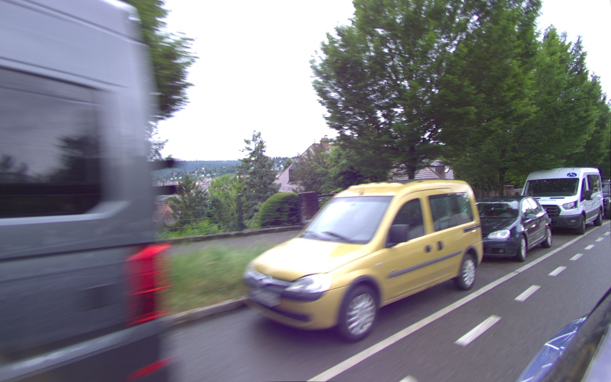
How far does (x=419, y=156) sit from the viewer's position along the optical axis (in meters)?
8.53

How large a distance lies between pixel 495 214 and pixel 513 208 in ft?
1.61

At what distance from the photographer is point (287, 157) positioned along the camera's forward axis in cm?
5776

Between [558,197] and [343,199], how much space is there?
34.9 feet

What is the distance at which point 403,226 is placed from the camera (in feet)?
15.4

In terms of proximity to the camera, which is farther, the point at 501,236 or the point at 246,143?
the point at 246,143

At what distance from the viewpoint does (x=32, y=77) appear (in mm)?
1428

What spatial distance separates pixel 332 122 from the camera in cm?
918

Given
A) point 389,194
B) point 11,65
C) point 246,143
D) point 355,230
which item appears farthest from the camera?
point 246,143

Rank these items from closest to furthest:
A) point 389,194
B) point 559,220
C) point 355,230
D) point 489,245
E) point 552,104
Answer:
point 389,194, point 355,230, point 489,245, point 559,220, point 552,104

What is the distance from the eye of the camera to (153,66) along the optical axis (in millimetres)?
1993

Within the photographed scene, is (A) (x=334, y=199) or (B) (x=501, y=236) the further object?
(B) (x=501, y=236)

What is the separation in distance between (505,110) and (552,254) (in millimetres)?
3510

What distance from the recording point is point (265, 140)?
30550 mm

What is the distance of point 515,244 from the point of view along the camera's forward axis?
6874 mm

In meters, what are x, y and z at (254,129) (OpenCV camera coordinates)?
(-4.49, -5.26, 29.93)

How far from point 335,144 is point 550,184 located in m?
10.9

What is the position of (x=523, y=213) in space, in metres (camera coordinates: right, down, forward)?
(5.37, 0.60, 7.63)

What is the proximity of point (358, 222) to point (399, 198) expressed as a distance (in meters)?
1.56

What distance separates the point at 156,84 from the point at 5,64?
697 mm

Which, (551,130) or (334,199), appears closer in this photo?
(334,199)

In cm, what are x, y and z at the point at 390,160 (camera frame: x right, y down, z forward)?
(242, -70, 853)

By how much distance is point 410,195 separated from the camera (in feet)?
14.1
